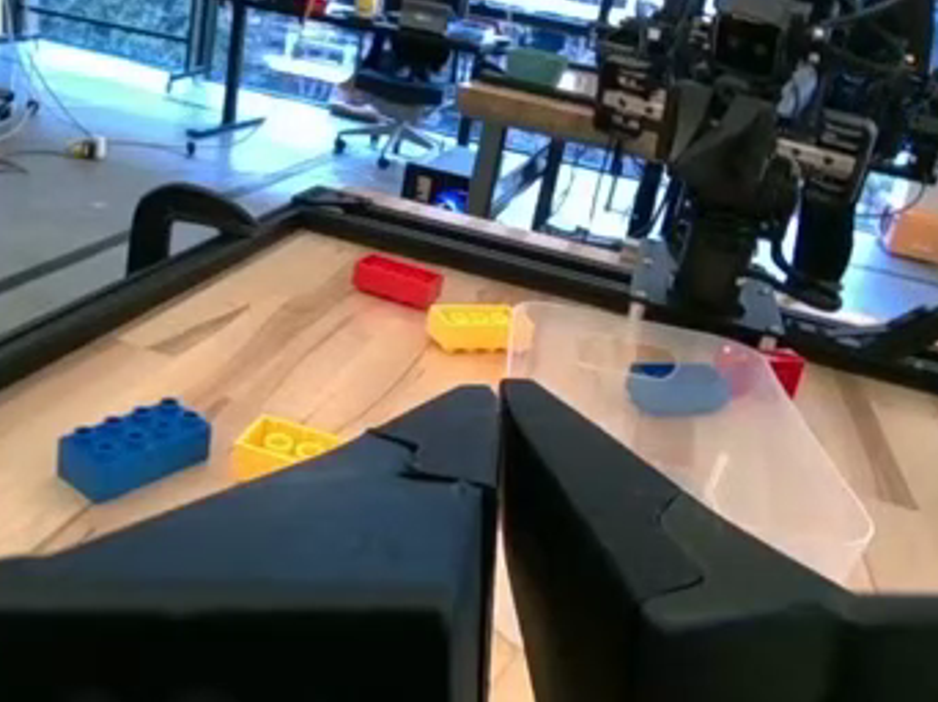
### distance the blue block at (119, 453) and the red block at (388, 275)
Approximately 324 millimeters.

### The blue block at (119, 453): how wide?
Just about 34 millimeters.

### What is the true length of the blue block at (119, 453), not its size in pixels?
Roughly 69 millimeters at its longest.

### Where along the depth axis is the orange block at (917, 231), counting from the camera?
It's 4070 millimeters away.

